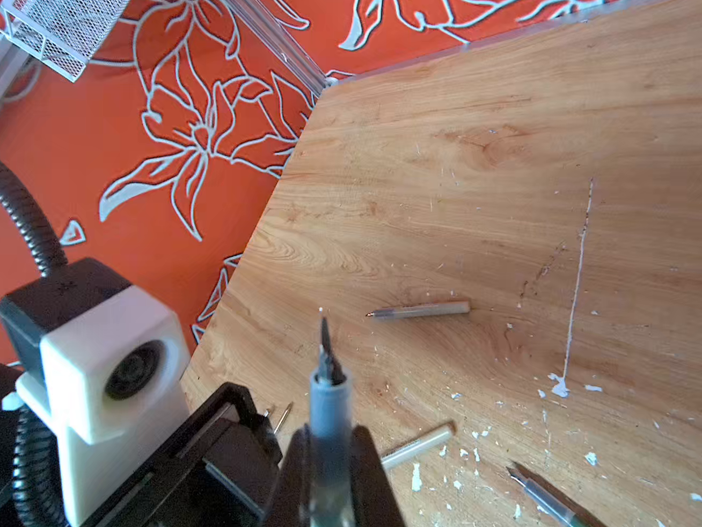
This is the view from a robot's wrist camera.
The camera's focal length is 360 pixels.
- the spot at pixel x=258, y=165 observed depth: 0.735 m
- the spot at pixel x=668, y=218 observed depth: 0.284 m
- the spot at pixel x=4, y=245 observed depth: 0.498 m
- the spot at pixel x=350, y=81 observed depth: 0.695 m
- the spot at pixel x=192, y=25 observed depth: 0.606 m
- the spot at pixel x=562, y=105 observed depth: 0.376 m
